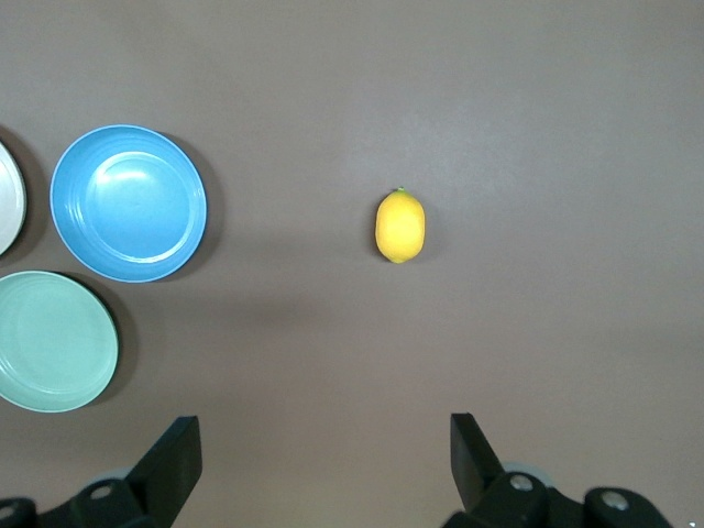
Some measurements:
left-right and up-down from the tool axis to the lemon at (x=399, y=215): Right 6.6 cm / up 8.0 cm.
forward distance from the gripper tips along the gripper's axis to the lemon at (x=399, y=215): 34.1 cm.
